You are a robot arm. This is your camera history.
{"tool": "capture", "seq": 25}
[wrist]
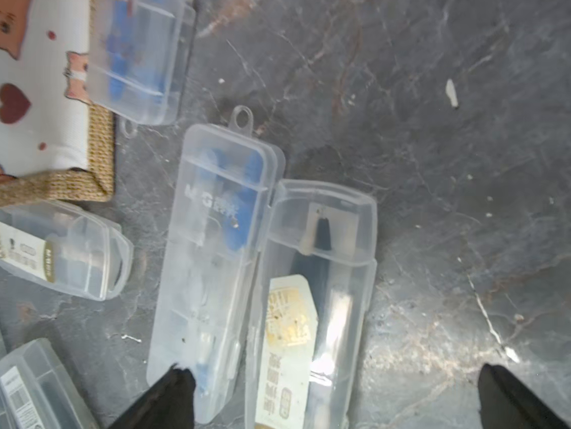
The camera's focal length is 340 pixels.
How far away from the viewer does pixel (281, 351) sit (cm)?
14.5cm

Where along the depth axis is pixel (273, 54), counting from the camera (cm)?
14.0cm

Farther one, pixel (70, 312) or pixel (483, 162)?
Pixel (70, 312)

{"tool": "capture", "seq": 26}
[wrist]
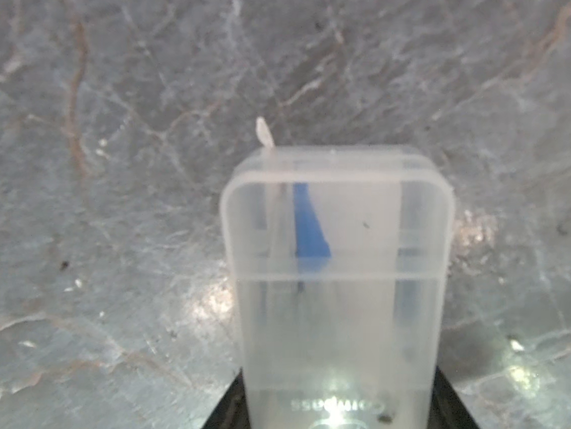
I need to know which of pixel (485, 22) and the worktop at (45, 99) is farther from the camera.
The worktop at (45, 99)

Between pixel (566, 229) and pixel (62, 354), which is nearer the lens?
Pixel (566, 229)

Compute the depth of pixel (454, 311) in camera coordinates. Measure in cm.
8.4cm

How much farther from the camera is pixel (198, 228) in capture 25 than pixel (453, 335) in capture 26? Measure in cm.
6.9cm

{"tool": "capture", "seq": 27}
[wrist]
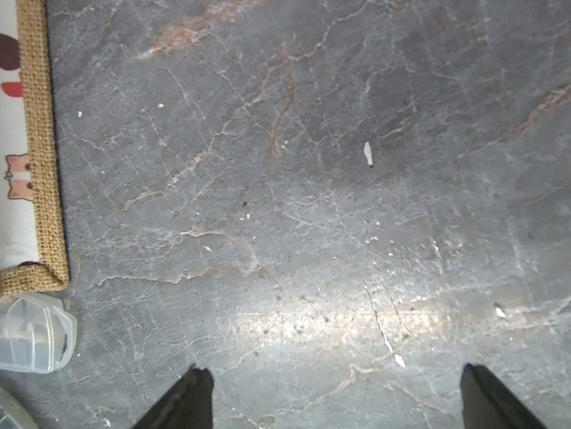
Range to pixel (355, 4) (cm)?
12.3cm

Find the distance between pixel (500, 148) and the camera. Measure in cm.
11.6cm

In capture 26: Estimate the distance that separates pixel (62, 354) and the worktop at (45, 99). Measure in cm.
6.8cm

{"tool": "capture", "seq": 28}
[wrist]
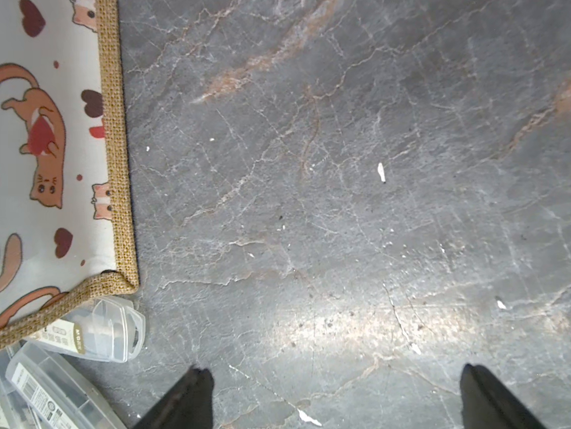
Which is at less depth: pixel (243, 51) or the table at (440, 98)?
The table at (440, 98)

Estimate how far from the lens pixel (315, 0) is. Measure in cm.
15.6cm

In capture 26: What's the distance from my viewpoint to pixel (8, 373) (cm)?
11.6cm

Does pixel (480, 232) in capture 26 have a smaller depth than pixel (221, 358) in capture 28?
Yes

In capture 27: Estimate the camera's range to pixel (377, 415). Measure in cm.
16.5cm

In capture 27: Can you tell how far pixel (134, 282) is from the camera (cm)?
19.8cm

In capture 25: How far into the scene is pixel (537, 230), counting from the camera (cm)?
10.3cm

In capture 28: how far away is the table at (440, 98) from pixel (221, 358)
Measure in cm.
19.8cm

